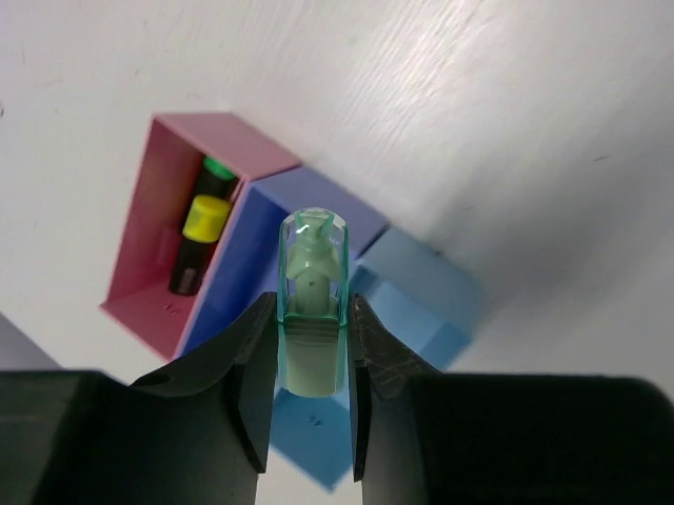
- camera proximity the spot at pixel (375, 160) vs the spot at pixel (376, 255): The spot at pixel (376, 255).
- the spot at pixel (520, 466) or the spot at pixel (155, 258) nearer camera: The spot at pixel (520, 466).
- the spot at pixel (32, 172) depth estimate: 16.2 inches.
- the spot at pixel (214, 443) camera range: 2.6 inches.
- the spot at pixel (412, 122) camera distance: 10.2 inches.
